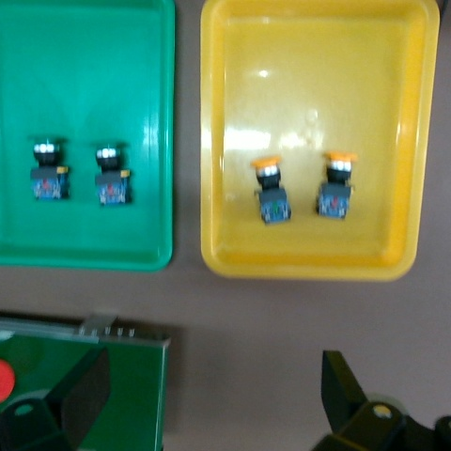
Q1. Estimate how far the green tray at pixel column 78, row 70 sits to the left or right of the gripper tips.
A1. 18.9 centimeters to the left

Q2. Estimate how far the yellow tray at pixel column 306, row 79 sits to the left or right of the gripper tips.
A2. 9.1 centimeters to the right

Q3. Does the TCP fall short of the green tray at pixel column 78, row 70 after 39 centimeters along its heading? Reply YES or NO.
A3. NO

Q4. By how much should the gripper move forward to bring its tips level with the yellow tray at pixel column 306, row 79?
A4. 30.1 centimeters

